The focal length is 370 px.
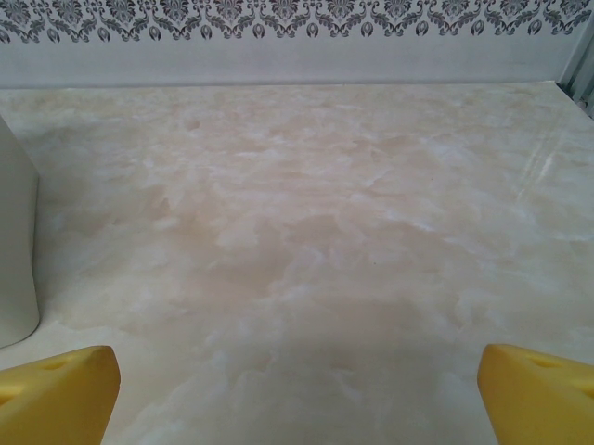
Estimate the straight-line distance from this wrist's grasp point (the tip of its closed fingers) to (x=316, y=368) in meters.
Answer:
0.093

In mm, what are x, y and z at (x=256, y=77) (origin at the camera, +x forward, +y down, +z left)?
(437, -179, 49)

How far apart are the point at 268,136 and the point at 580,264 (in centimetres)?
24.8

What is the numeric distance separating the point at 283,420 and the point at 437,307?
10.1 centimetres

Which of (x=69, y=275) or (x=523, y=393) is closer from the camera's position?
(x=523, y=393)

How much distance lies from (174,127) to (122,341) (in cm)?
21.8

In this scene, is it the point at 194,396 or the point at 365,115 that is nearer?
the point at 194,396

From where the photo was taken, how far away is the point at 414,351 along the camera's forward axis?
0.184 m

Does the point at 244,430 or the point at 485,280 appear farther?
the point at 485,280

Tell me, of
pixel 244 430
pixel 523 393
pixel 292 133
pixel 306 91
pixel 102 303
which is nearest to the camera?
pixel 523 393

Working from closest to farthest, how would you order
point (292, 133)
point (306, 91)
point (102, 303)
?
point (102, 303) < point (292, 133) < point (306, 91)

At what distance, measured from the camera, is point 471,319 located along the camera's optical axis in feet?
0.640

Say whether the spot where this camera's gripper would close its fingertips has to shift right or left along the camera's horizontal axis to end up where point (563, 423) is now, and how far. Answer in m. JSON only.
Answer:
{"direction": "right", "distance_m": 0.048}

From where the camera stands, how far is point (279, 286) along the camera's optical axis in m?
0.214

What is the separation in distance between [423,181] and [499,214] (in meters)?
0.058

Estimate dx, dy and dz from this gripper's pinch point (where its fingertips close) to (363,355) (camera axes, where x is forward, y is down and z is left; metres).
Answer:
(0.090, 0.030, -0.033)

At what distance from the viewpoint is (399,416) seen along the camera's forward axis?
162mm

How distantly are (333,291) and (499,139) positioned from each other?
0.715 ft

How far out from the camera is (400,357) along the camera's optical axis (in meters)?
0.182

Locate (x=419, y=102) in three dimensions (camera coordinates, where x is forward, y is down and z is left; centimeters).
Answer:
(36.4, -12.4, -12.3)

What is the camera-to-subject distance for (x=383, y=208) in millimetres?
259

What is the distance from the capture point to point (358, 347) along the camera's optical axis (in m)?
0.186

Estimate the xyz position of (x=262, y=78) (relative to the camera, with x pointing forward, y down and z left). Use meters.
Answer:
(0.437, -0.178, 0.042)

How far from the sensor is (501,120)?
33.6 centimetres

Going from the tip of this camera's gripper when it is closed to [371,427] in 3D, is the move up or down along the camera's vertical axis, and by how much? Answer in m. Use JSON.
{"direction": "down", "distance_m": 0.054}

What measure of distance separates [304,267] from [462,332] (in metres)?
0.094

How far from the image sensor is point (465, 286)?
0.689 feet
